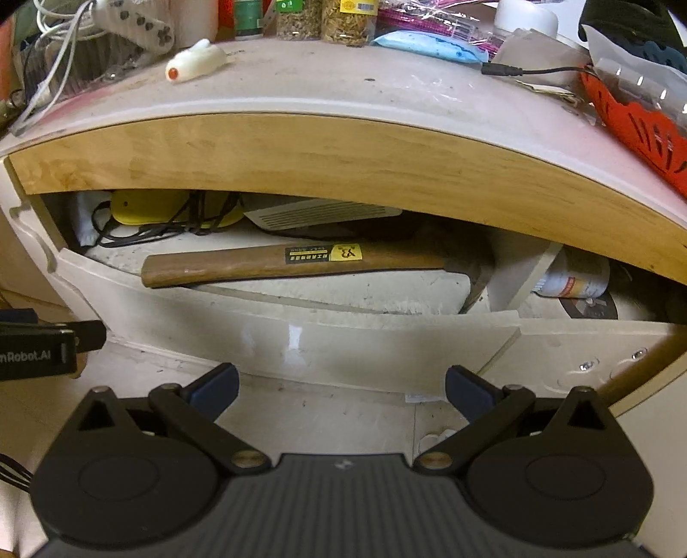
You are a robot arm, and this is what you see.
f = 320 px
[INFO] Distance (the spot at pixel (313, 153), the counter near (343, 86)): 4.3 centimetres
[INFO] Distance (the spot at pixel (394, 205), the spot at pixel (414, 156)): 3.3 centimetres
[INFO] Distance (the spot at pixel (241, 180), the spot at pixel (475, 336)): 20.8 centimetres
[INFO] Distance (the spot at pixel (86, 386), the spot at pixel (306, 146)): 51.0 centimetres
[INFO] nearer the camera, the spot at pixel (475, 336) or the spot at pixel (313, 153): The spot at pixel (313, 153)
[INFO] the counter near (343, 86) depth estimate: 14.3 centimetres
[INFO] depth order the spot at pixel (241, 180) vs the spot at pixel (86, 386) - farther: The spot at pixel (86, 386)
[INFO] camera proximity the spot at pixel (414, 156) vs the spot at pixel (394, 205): The spot at pixel (414, 156)
